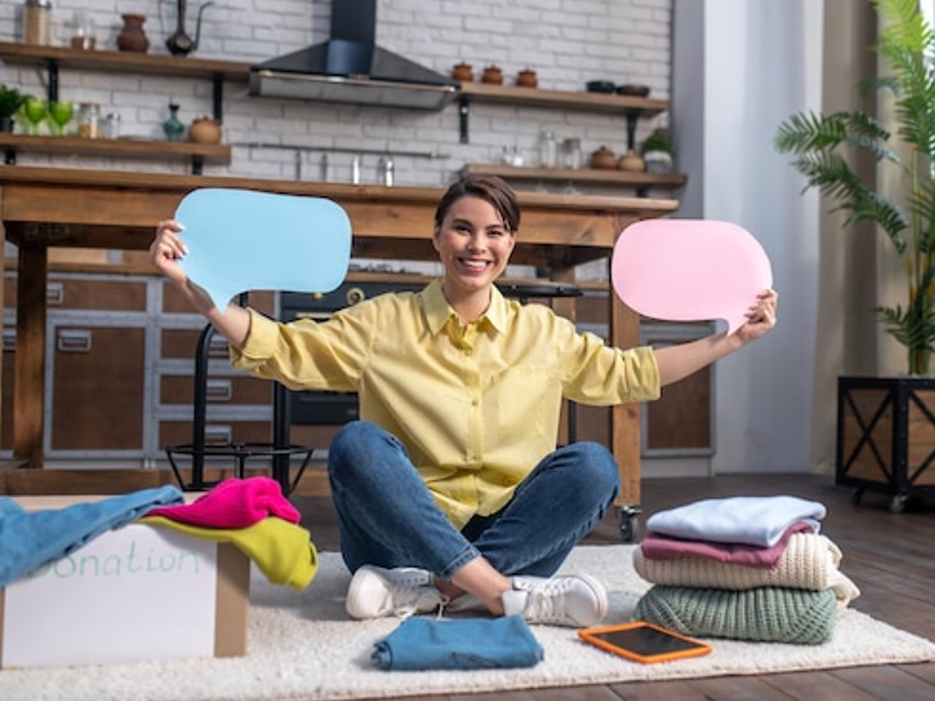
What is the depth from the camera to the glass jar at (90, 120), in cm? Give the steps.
Edge pixels: (89, 102), (88, 138)
Physical size across the line of sight ≈ 15.0 cm
Size in pixels = √((89 − 88)² + (138 − 102)²) = 36 px
Focal length ≈ 1130 px
Depth = focal length × physical size ÷ size in pixels = 1130 × 15.0 ÷ 36 = 470.8 cm
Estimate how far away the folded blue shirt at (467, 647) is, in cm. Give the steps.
Edge pixels: (374, 646), (541, 646)
Physical size across the line of sight ≈ 22.5 cm
Size in pixels = 541 − 374 = 167 px
Depth = focal length × physical size ÷ size in pixels = 1130 × 22.5 ÷ 167 = 152.2 cm
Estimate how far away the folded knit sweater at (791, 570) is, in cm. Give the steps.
Edge pixels: (632, 560), (857, 586)
Physical size across the line of sight ≈ 33.7 cm
Size in pixels = √((857 − 632)² + (586 − 560)²) = 226 px
Depth = focal length × physical size ÷ size in pixels = 1130 × 33.7 ÷ 226 = 168.5 cm
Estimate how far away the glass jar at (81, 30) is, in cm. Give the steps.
Edge pixels: (83, 11), (83, 50)
Physical size across the line of sight ≈ 16.2 cm
Size in pixels = 50 − 11 = 39 px
Depth = focal length × physical size ÷ size in pixels = 1130 × 16.2 ÷ 39 = 469.4 cm
